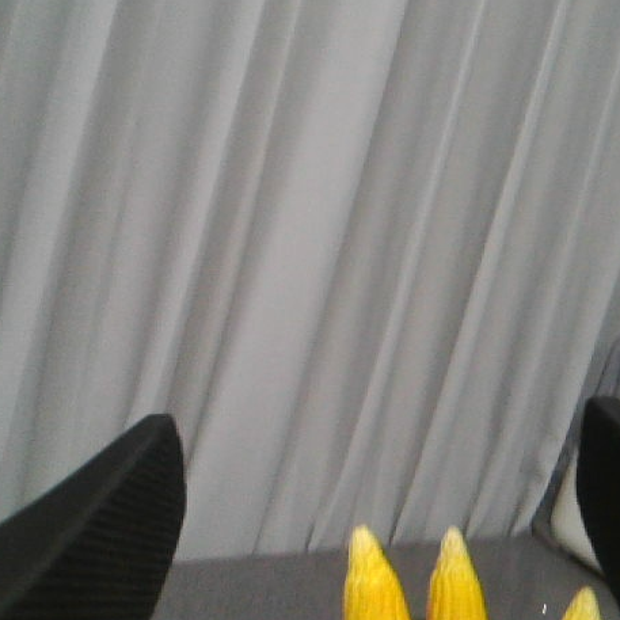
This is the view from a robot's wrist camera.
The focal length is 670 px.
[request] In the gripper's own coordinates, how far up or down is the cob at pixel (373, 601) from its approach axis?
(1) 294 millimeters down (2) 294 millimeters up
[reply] (1)
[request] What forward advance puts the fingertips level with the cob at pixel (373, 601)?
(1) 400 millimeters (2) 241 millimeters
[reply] (2)
